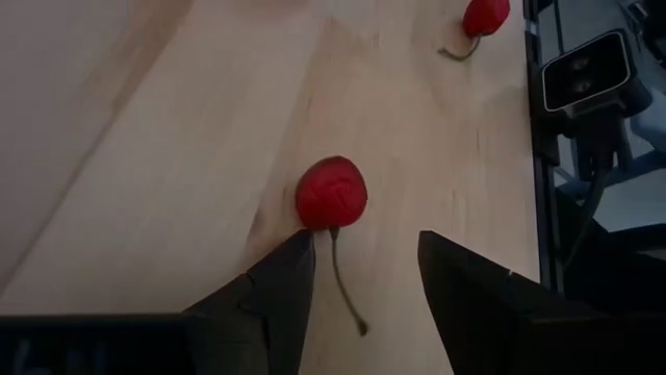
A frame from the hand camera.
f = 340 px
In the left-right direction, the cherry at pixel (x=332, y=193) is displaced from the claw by 1.1 cm to the left.
